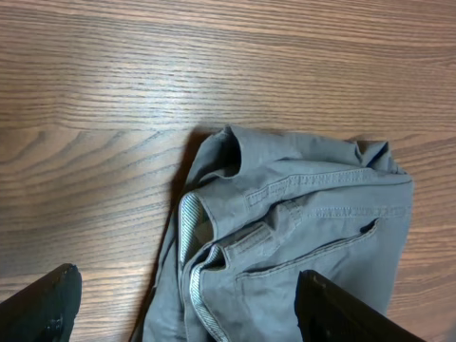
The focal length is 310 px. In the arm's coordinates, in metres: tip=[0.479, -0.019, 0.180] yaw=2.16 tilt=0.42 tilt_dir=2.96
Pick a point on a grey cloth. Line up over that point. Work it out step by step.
Grey cloth: at (294, 207)
Going straight down, the gripper lands at: (125, 177)
Error right in the picture ~ 0.156 m
Error up in the picture ~ -0.031 m
Picture right, in the arm's axes = (cos(yaw), sin(yaw)) = (cos(2.16), sin(2.16)) = (-0.556, 0.831)
Picture up, in the arm's axes = (-sin(yaw), cos(yaw)) = (-0.831, -0.556)
Move = error right * picture right + error up * picture up = 0.156 * (-0.556, 0.831) + (-0.031) * (-0.831, -0.556) = (-0.061, 0.147) m
Goal = tip + move = (0.479, -0.019) + (-0.061, 0.147) = (0.418, 0.128) m
Length of the move = sqrt((-0.061)**2 + 0.147**2) = 0.159 m
Lined up to begin with (within 0.02 m)? 0.159 >= 0.02, so no
